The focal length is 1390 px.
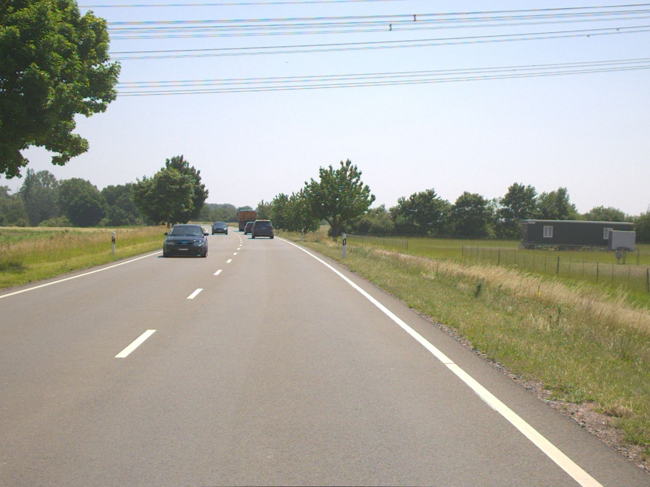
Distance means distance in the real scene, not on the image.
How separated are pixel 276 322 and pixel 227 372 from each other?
262 inches

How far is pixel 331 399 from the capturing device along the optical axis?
12.0 metres

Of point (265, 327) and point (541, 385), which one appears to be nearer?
point (541, 385)

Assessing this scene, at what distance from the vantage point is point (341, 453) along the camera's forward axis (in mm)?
9153

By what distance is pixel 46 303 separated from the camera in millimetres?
24468

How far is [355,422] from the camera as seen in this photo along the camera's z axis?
10.5 meters

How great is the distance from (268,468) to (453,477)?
1168 mm

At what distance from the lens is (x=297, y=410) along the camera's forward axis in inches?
439

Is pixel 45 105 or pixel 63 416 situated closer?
pixel 63 416

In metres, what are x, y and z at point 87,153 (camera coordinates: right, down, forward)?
(-7.21, -2.72, 42.22)

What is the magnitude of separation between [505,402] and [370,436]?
2.25m

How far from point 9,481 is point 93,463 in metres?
0.69

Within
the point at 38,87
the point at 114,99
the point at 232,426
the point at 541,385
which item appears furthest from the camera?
the point at 114,99

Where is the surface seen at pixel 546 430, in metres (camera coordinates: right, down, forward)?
(1.63, 1.37, 10.27)

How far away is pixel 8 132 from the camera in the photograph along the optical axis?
3724 centimetres

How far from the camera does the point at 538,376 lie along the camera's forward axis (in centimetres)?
1409

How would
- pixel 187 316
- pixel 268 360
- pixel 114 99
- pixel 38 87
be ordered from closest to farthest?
pixel 268 360, pixel 187 316, pixel 38 87, pixel 114 99

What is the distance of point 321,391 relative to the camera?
40.7ft

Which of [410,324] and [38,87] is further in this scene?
[38,87]

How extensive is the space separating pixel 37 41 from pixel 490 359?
2504 cm

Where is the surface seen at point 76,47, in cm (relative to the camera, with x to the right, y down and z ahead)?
(-686, -538, 3833)

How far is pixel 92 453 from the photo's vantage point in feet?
29.6

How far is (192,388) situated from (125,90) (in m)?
30.0
